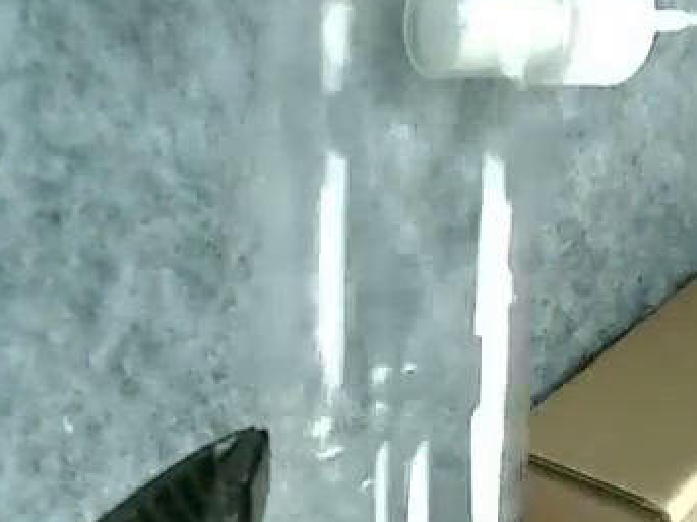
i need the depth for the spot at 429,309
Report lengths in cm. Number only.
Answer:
16.4
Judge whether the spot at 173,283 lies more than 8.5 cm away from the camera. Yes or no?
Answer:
Yes
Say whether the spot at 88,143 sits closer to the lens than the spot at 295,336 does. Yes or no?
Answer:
Yes
